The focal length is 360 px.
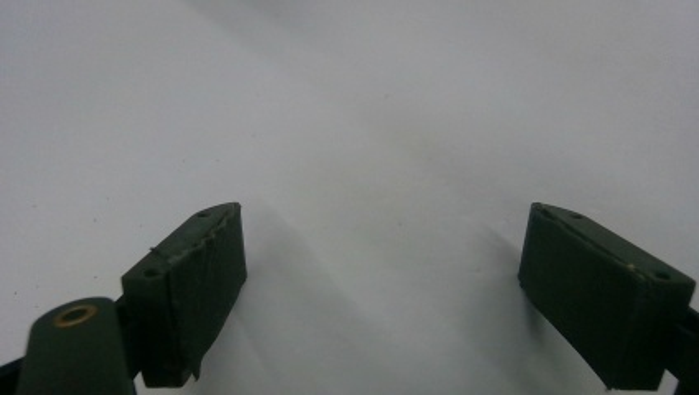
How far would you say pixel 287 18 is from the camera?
0.513 feet

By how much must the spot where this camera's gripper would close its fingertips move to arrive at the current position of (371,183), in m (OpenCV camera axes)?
(-0.001, -0.013, 0.006)

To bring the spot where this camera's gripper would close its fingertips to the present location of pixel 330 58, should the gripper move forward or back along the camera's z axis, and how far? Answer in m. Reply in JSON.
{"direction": "forward", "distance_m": 0.033}

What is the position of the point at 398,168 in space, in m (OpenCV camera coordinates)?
(0.017, -0.010, 0.121)

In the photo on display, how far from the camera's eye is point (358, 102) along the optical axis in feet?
0.440

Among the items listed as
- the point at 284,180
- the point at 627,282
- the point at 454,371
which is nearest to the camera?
the point at 627,282

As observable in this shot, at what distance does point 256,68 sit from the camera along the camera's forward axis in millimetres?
143

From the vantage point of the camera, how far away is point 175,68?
143 mm

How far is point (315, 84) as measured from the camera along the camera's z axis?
0.453ft

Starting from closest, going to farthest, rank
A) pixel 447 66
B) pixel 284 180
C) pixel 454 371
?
1. pixel 454 371
2. pixel 284 180
3. pixel 447 66

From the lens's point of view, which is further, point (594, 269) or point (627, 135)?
point (627, 135)

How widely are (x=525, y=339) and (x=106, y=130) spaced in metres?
0.153

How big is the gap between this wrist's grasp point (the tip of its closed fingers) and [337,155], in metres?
0.028

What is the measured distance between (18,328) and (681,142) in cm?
21.8

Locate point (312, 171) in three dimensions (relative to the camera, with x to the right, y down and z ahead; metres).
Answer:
(-0.012, -0.009, 0.120)

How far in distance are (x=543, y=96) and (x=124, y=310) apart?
14.7 cm

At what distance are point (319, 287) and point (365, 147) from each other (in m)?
0.051

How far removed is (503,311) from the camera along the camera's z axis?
10.0 centimetres

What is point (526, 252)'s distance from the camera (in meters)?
0.088

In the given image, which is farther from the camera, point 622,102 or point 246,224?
point 622,102

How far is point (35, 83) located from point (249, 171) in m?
0.098

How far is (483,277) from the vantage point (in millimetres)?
104

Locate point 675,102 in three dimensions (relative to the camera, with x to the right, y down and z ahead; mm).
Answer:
(123, -36, 134)

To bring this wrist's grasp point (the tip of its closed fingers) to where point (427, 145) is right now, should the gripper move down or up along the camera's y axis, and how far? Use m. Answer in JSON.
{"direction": "up", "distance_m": 0.027}

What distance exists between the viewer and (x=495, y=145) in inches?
4.92

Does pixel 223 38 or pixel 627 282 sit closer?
pixel 627 282

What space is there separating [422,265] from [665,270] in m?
0.055
